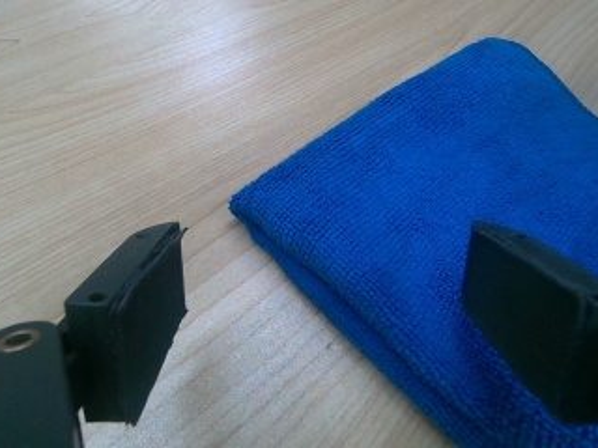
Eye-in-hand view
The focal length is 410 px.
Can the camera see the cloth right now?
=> yes
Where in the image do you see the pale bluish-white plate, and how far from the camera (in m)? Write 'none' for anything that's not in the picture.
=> none
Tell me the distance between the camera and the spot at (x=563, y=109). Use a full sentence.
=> The z-distance from the camera to the spot at (x=563, y=109) is 0.18 metres.
